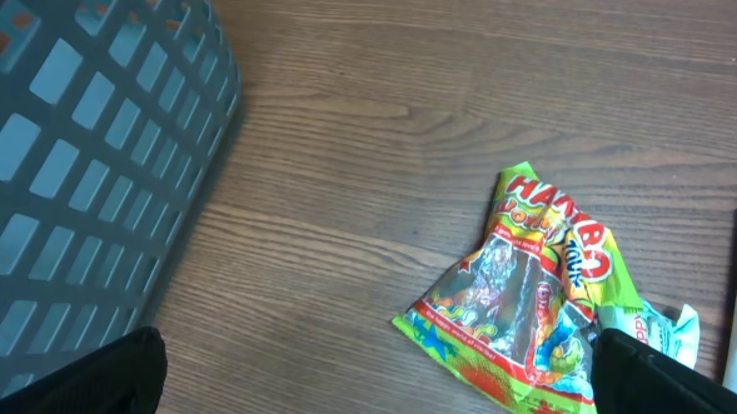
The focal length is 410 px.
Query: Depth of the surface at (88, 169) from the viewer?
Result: By my estimate, the surface at (88, 169) is 20.3 centimetres from the camera.
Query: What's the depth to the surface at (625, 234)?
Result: The surface at (625, 234) sits 30.8 centimetres from the camera.
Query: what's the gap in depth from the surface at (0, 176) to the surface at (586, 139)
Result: Compared with the surface at (0, 176), the surface at (586, 139) is farther from the lens by 17.2 centimetres.
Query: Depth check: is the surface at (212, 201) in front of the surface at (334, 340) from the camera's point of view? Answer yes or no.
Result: No
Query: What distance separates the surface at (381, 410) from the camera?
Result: The distance from the camera to the surface at (381, 410) comes out to 28.9 centimetres.
